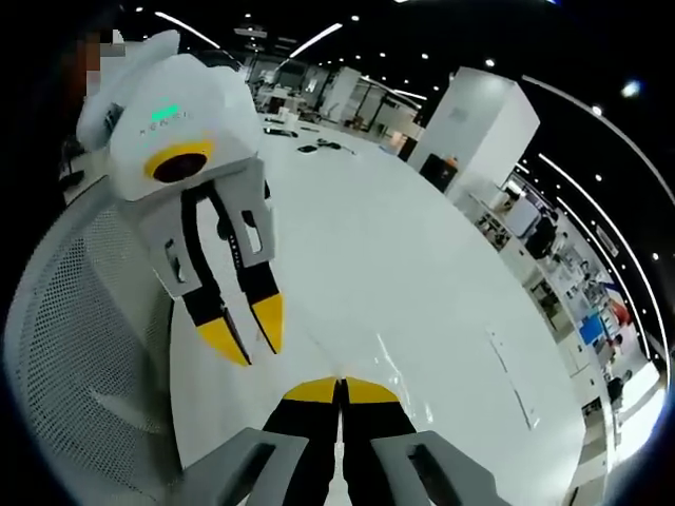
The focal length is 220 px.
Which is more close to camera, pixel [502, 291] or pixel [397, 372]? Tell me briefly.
Pixel [397, 372], I think.
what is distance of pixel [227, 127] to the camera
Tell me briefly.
Somewhere near 2.6 inches.
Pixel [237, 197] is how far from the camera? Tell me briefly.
Around 4.5 inches.
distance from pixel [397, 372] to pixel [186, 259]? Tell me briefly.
My estimate is 11.1 inches.
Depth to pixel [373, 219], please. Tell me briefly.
Estimated at 22.1 inches.
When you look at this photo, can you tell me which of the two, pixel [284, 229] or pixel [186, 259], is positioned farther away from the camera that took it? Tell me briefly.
Pixel [284, 229] lies farther out.
